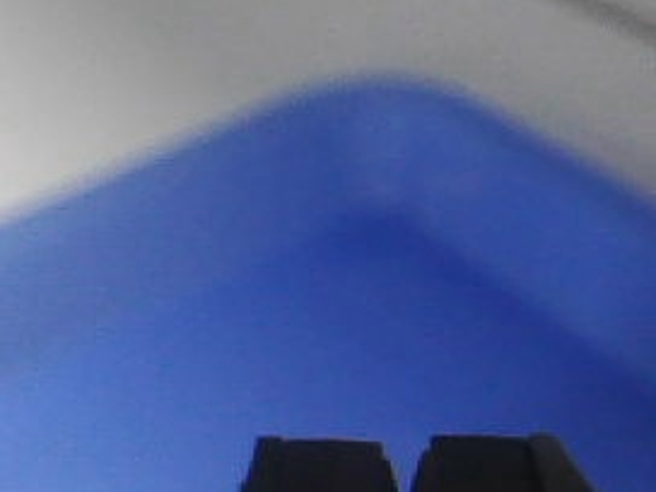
Q: Give the depth of pixel column 148, row 343 relative to the camera. Tell me briefly.
A: Around 312 mm.
Q: Kindly provide the distance between pixel column 206, row 34 and pixel column 25, row 413. Tell me briefly.
A: ~221 mm
Q: quick q: pixel column 25, row 413 under 200 mm from the cam? Write 1 for yes and 0 for no.
A: 0
